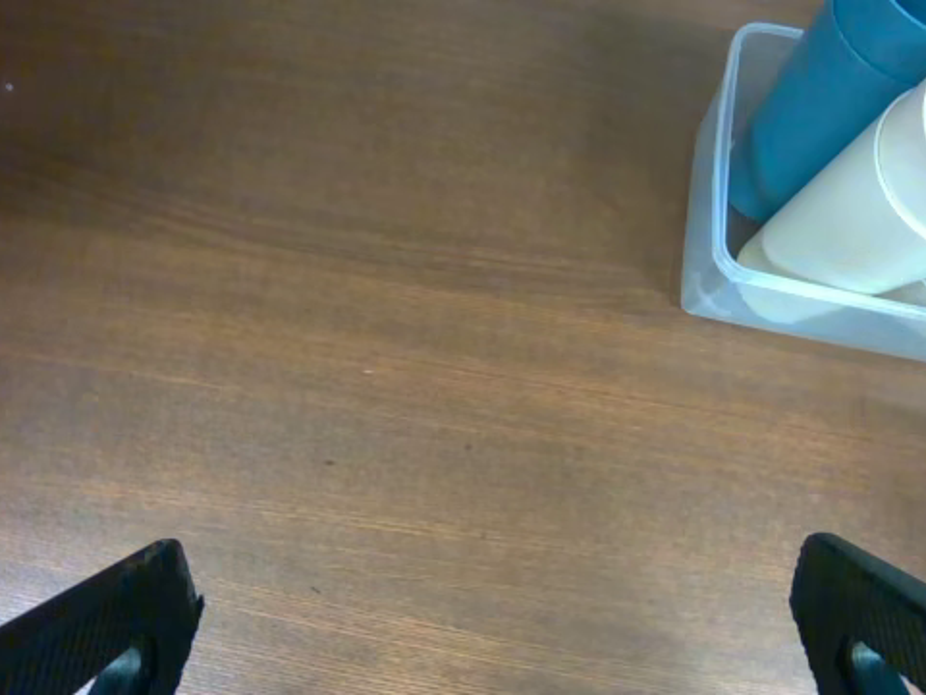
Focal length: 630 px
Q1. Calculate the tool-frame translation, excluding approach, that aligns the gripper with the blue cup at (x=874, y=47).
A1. To line the gripper up with the blue cup at (x=874, y=47) in its own frame, it should move 18.2 centimetres to the right and 7.1 centimetres up.

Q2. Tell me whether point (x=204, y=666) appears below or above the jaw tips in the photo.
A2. Point (x=204, y=666) appears below the jaw tips in the photo.

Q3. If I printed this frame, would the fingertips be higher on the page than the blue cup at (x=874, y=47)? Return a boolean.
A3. False.

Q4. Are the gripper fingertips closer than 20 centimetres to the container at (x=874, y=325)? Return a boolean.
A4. false

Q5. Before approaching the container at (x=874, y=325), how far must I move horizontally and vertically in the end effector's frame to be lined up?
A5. It's 23.7 centimetres to the right and 8.8 centimetres down.

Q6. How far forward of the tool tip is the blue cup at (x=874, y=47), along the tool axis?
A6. Around 26.5 centimetres to go.

